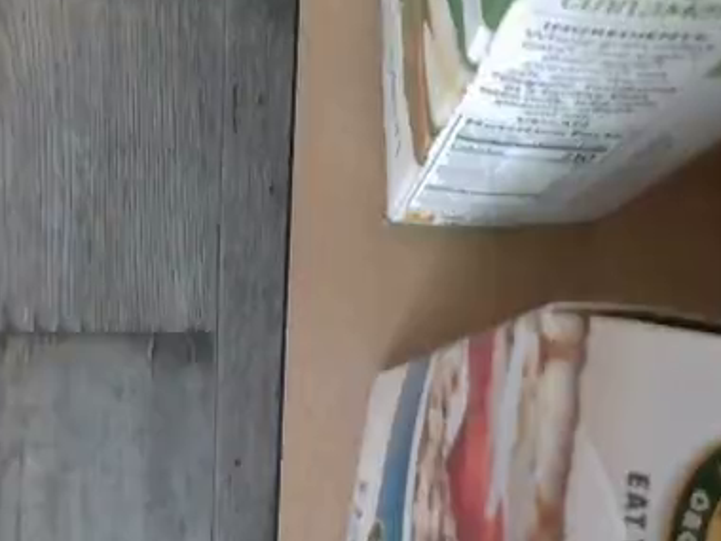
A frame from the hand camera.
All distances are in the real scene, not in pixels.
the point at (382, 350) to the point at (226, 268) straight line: 0.100 meters
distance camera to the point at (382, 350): 0.338 meters
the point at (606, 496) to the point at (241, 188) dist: 0.305 meters
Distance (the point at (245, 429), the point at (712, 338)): 0.289 meters
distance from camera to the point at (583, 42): 0.176 meters
